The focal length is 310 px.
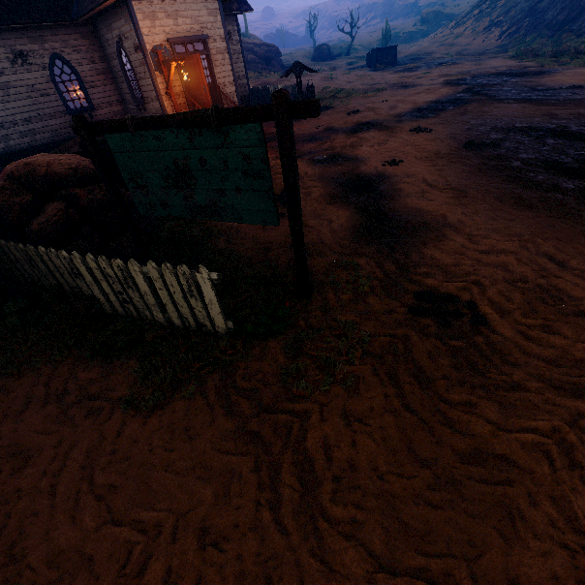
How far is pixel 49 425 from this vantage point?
124 inches

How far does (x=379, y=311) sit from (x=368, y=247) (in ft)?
4.86

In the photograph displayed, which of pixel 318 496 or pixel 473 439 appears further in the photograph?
pixel 473 439

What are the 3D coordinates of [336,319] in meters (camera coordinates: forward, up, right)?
(3.78, -0.32, 0.53)

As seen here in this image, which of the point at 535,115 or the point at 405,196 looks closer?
the point at 405,196

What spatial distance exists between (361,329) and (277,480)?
180cm

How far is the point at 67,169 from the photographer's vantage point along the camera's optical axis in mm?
5261

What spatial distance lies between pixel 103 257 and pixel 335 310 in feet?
9.47

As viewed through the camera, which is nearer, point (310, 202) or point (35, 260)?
point (35, 260)

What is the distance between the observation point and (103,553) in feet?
7.29

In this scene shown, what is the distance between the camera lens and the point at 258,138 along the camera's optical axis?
124 inches

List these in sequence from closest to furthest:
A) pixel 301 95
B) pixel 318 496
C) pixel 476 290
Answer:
1. pixel 318 496
2. pixel 476 290
3. pixel 301 95

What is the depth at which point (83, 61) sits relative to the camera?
13394 mm

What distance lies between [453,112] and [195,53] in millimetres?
10813

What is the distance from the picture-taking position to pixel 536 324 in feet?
11.0

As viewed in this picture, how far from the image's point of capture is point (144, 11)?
11.2 m

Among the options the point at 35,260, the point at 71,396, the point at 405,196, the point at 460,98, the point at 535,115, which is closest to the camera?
the point at 71,396

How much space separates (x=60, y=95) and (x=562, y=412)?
18891mm

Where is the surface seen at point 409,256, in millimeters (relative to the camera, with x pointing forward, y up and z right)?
(4629, 547, 1738)

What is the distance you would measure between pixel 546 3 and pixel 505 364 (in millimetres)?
46946

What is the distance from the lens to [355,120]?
518 inches

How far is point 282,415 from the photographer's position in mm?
2842

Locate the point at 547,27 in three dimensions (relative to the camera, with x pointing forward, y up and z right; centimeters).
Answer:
(2908, 2505, 2410)
